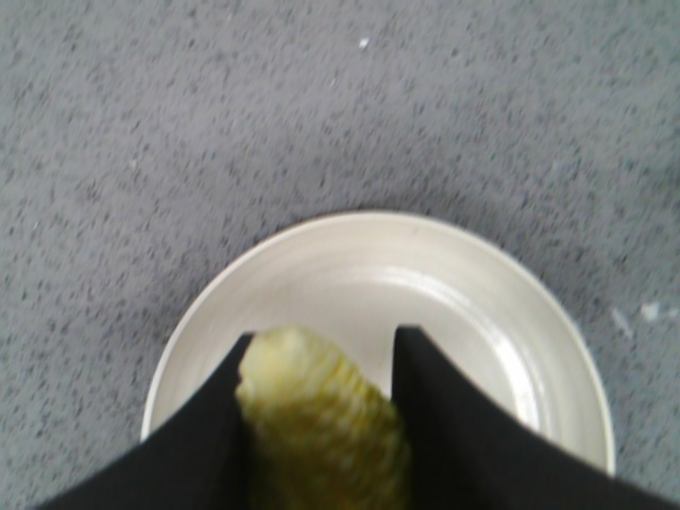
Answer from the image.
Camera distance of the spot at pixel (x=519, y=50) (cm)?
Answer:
28.4
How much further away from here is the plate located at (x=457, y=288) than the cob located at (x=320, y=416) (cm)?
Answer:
15.7
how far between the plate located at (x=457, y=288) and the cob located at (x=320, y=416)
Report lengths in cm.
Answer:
16.9
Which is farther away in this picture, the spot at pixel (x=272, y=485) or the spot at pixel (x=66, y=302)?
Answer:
spot at pixel (x=66, y=302)
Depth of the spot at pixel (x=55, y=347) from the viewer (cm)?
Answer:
25.7
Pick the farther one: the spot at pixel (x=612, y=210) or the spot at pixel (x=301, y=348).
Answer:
spot at pixel (x=612, y=210)
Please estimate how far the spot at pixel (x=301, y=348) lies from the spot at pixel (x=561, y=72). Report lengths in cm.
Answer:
24.4
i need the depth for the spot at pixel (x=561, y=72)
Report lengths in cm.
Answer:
28.1
